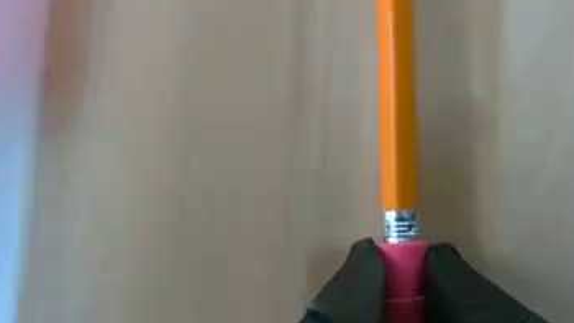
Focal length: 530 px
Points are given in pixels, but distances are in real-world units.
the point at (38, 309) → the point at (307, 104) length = 0.07 meters.
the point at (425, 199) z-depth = 0.10 meters.
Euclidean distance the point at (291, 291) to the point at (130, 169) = 0.04 meters.
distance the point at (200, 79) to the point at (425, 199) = 0.05 meters.
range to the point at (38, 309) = 0.11 meters.
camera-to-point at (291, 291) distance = 0.10 meters.
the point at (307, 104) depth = 0.11 meters.
